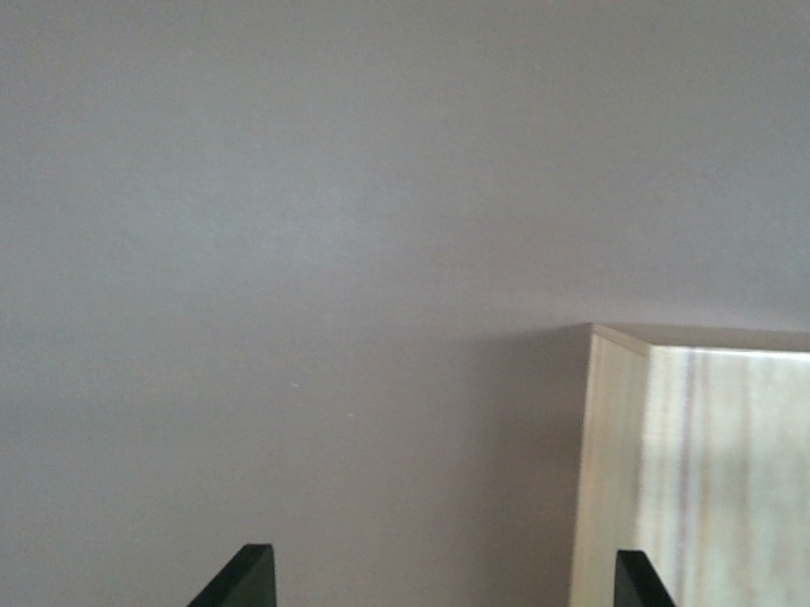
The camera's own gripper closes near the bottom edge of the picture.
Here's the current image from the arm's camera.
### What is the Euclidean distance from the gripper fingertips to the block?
12.8 inches

